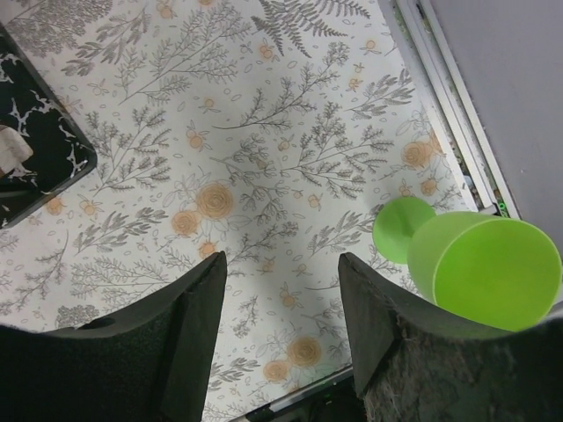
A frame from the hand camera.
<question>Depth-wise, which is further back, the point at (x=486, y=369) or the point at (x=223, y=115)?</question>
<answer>The point at (x=223, y=115) is deeper.</answer>
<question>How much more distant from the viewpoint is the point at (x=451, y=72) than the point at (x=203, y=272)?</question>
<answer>Depth difference is 10.7 inches.</answer>
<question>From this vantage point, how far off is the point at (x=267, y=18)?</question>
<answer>It's 13.7 inches away.</answer>
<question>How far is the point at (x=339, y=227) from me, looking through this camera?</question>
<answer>Somewhere near 15.0 inches.</answer>
